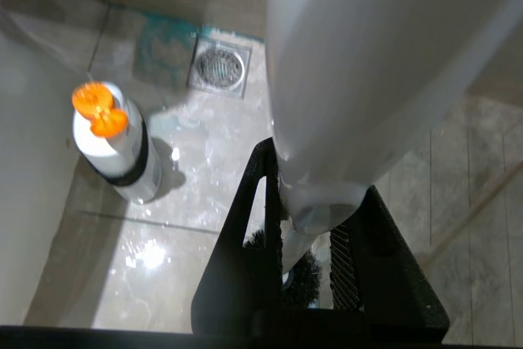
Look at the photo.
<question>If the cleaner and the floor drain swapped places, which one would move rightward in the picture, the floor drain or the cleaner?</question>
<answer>The cleaner.</answer>
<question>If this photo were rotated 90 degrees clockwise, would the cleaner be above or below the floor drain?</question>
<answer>Above.</answer>
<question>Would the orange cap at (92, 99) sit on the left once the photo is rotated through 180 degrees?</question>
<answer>No.</answer>
